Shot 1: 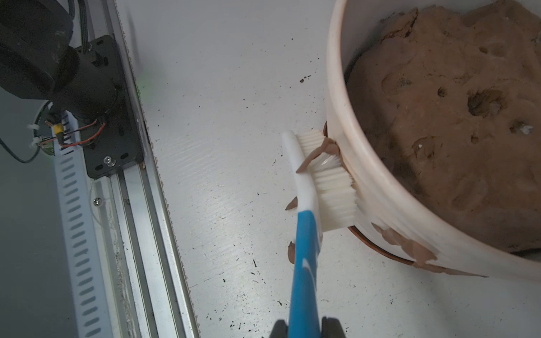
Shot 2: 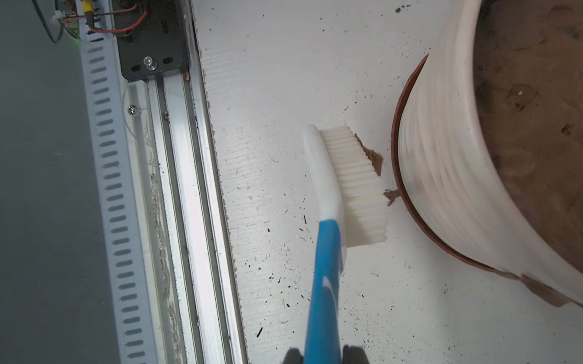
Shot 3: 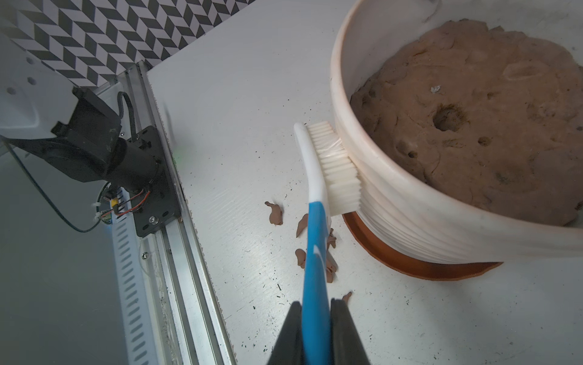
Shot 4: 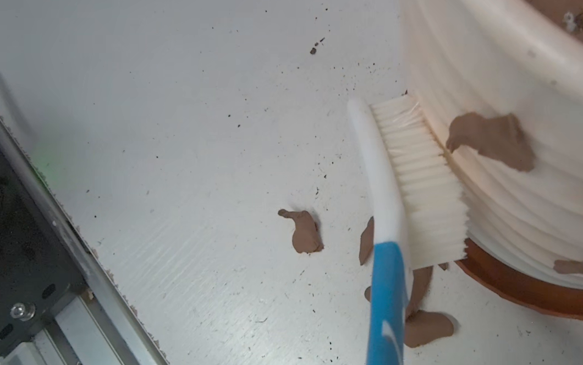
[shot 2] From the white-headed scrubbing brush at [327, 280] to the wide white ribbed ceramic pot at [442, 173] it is three inches.
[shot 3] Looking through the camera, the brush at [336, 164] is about five inches away.
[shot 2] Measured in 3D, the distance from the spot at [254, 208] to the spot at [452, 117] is eight inches.
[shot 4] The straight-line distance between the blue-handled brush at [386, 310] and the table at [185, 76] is eleven inches.
